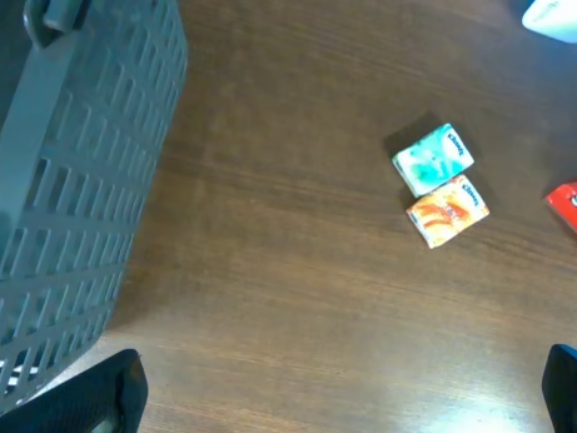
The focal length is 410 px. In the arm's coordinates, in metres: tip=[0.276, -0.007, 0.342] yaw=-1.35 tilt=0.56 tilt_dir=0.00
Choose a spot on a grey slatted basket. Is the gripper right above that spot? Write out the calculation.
Grey slatted basket: at (60, 188)
Spot straight below the gripper: (302, 284)
Error right in the picture ≈ -0.148 m
Error up in the picture ≈ 0.066 m
Picture right, in the arm's axes = (cos(yaw), sin(yaw)) = (cos(-1.35), sin(-1.35)) = (0.219, -0.976)
Picture up, in the arm's axes = (-sin(yaw), cos(yaw)) = (0.976, 0.219)
Move = error right × picture right + error up × picture up = -0.148 × (0.219, -0.976) + 0.066 × (0.976, 0.219) = (0.032, 0.159) m
Target = tip + move = (0.276, -0.007) + (0.032, 0.159) = (0.308, 0.152) m
Length of the move = √(0.032² + 0.159²) = 0.162 m
Lined up (within 0.02 m)? 0.162 ≥ 0.02, so no
